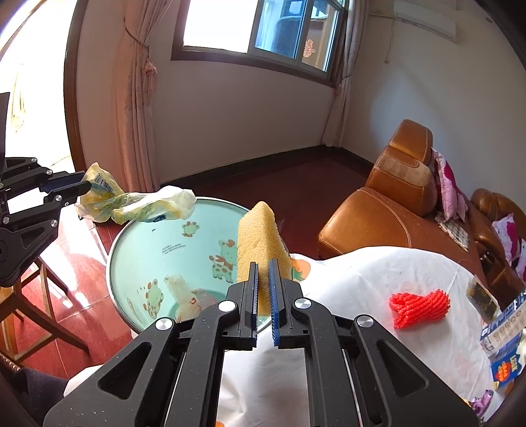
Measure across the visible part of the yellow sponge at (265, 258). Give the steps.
Real span ~ 4.0 cm
Opposite edges: (237, 258), (292, 259)
Apparent span = sqrt((292 - 237)**2 + (259 - 258)**2) = 55 px
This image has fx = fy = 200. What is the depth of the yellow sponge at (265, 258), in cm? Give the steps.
Depth = focal length * real span / apparent span = 200 * 4.0 / 55 = 14.5 cm
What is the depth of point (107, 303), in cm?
63.3
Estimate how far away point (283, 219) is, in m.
1.328
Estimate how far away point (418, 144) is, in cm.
95.5
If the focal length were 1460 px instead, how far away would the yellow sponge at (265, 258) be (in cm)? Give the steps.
Depth = focal length * real span / apparent span = 1460 * 4.0 / 55 = 106.2 cm
